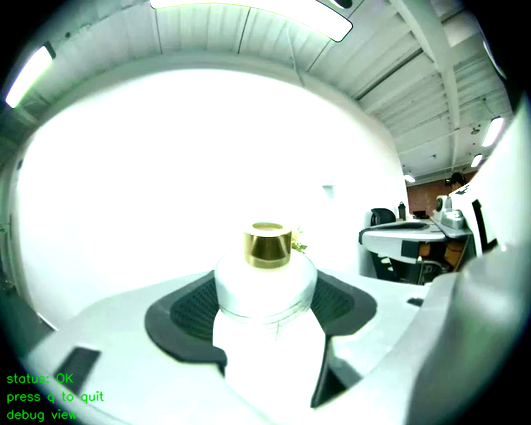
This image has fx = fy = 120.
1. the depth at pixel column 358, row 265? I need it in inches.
29.6 inches
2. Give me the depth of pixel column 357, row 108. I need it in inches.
42.7 inches
